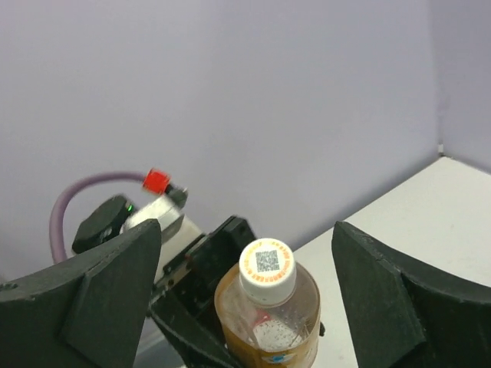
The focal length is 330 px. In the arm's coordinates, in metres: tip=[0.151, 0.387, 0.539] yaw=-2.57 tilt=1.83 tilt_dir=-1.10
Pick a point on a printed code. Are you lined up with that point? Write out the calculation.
Printed code: at (267, 257)
Where the gripper would land, going straight down: (272, 276)
Offset right in the image ≈ -0.001 m
Offset up in the image ≈ 0.010 m
Image right, in the arm's axes = (cos(yaw), sin(yaw)) = (cos(-2.57), sin(-2.57)) = (-0.841, -0.541)
Image up, in the arm's axes = (-sin(yaw), cos(yaw)) = (0.541, -0.841)
Move = offset right · image right + offset up · image up = -0.001 · (-0.841, -0.541) + 0.010 · (0.541, -0.841) = (0.006, -0.008) m
New position = tip + move = (0.151, 0.387) + (0.006, -0.008) = (0.157, 0.379) m
Distance to move = √(0.006² + (-0.008)²) = 0.010 m
Lined up (within 0.02 m)? 0.010 < 0.02, so yes
